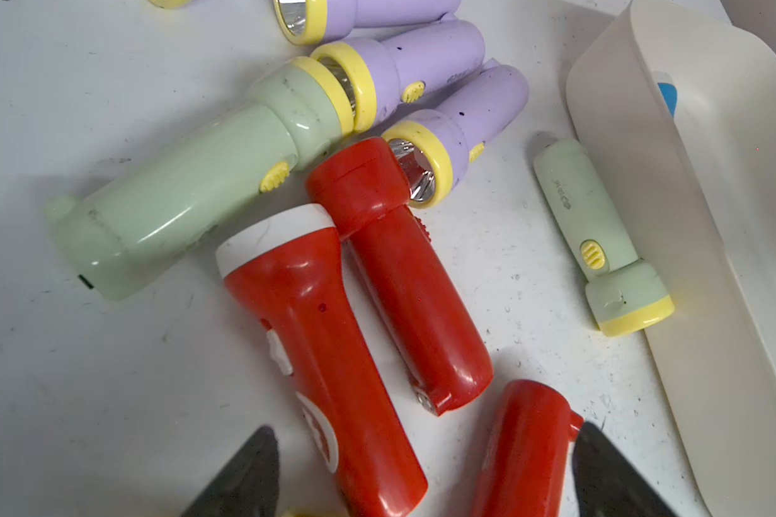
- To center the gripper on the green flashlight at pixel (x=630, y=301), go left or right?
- Right
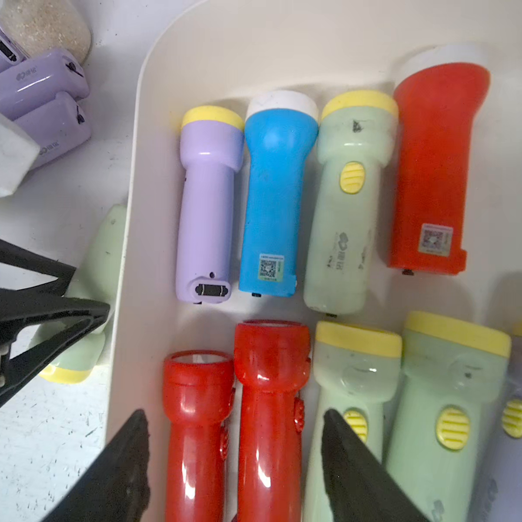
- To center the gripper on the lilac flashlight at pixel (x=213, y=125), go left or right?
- Left
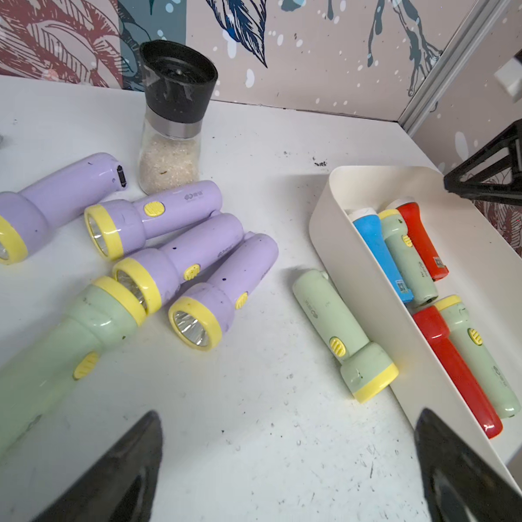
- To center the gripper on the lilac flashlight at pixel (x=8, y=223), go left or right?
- Left
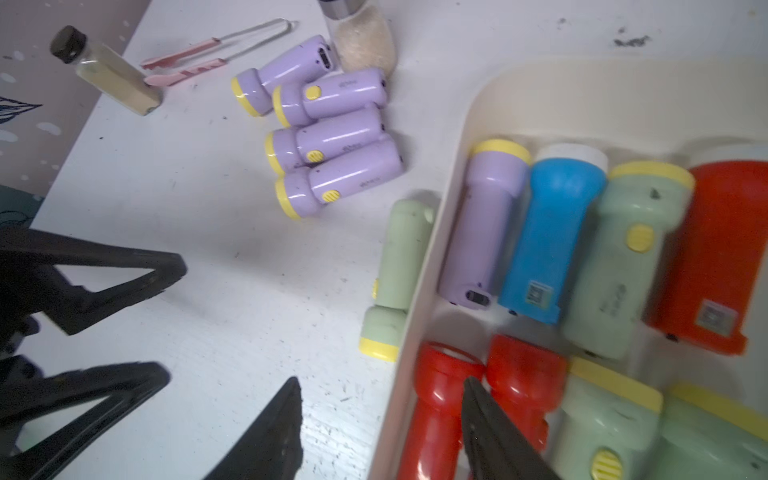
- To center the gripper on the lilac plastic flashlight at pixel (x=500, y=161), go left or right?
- Right
